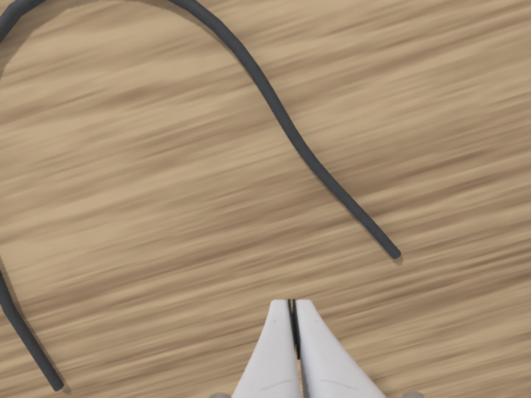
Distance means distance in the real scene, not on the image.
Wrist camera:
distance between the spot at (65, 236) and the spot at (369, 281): 153 mm
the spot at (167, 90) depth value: 168 mm
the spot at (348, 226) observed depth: 193 mm
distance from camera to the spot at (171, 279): 199 mm
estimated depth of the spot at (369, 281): 204 mm
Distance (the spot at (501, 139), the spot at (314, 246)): 100 mm
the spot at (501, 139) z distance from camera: 181 mm
